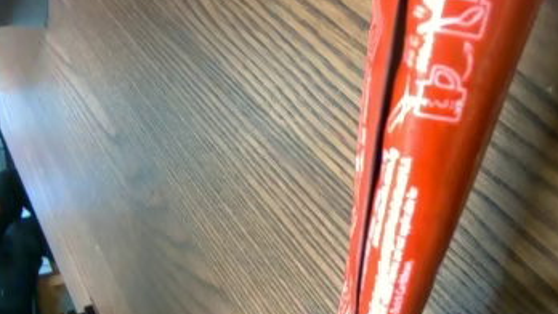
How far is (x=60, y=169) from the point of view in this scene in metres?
0.475

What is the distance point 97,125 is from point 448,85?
326 mm

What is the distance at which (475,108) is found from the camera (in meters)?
0.059

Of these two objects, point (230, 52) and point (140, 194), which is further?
point (140, 194)

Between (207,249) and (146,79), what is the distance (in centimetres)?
8.9

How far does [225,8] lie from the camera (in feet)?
0.623

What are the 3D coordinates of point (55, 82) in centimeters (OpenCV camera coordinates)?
(-16.8, -5.6, 43.7)

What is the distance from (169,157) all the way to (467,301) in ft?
0.571

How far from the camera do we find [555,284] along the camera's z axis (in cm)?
9.3

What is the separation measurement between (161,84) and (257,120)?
8.5cm

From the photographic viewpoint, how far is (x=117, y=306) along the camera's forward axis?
0.384 m

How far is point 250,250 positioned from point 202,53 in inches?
3.06

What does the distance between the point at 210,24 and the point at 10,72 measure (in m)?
0.478

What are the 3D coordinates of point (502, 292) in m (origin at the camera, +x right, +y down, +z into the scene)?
(0.048, 0.029, 0.104)

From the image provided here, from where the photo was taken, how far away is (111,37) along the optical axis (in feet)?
0.989

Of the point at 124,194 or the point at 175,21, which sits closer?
the point at 175,21

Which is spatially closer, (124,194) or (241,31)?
(241,31)

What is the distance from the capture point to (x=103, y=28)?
0.310 m

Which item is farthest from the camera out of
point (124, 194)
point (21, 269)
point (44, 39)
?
point (21, 269)

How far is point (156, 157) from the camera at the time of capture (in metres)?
0.271

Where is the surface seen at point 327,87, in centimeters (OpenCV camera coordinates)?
(1.4, -1.9, 14.7)

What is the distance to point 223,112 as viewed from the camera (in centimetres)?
20.3

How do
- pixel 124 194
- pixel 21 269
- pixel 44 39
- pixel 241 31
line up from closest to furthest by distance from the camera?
pixel 241 31
pixel 124 194
pixel 44 39
pixel 21 269
